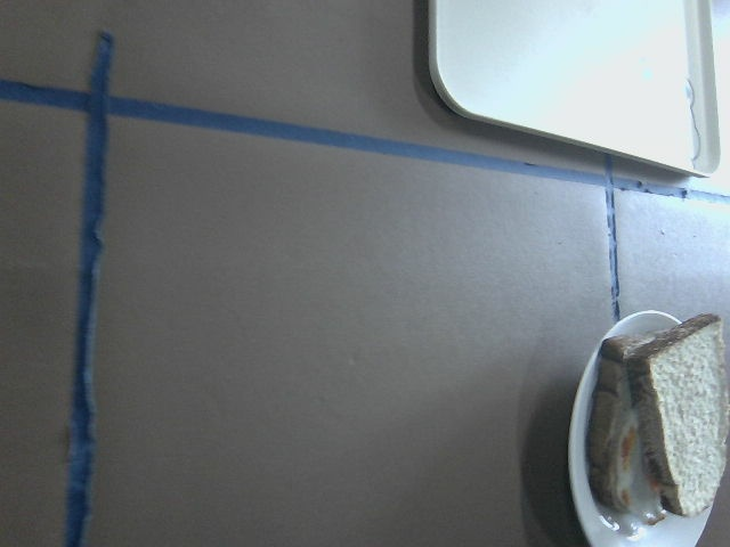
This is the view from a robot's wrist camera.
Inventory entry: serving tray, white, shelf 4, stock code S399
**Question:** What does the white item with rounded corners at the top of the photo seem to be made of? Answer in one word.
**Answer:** Plastic

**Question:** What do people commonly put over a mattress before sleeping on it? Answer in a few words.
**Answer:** A fitted sheet

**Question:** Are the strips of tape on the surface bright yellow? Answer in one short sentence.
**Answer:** No, the strips of tape are blue.

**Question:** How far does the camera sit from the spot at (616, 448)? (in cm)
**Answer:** About 36.3 cm.

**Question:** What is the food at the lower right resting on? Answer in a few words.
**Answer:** A white dish

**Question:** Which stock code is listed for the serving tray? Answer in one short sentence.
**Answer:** The stock code is S399.

